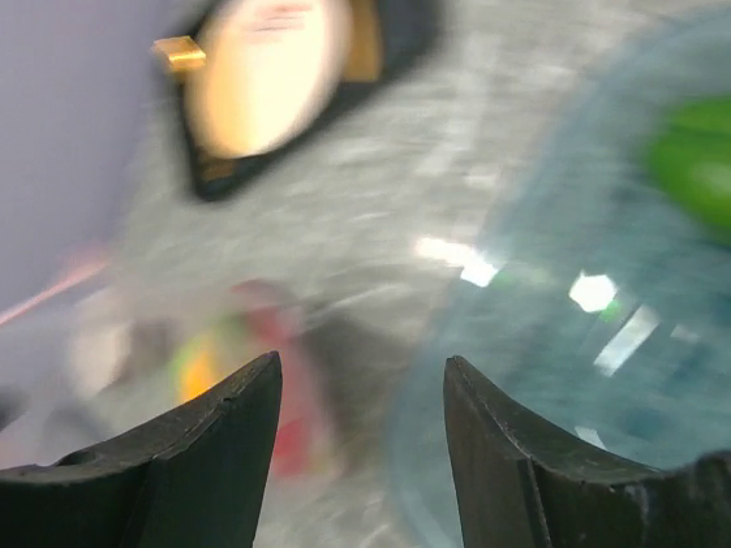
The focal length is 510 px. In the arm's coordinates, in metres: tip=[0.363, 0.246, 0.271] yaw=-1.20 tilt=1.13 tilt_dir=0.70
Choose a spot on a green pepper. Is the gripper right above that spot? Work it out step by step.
Green pepper: pixel (716, 162)
Spot straight below the gripper: (576, 375)
Gap right in the picture ≈ 0.094 m
Gap up in the picture ≈ 0.112 m
Picture right, in the arm's axes = (cos(yaw), sin(yaw)) = (cos(-1.20), sin(-1.20)) = (0.362, -0.932)
Picture up, in the arm's axes = (-sin(yaw), cos(yaw)) = (0.932, 0.362)
Move = gap right × picture right + gap up × picture up = 0.094 × (0.362, -0.932) + 0.112 × (0.932, 0.362) = (0.138, -0.047) m
Goal = tip + move = (0.363, 0.246) + (0.138, -0.047) = (0.501, 0.199) m
Length of the move = √(0.138² + (-0.047)²) = 0.146 m
Lined up (within 0.02 m)? 0.146 ≥ 0.02, so no
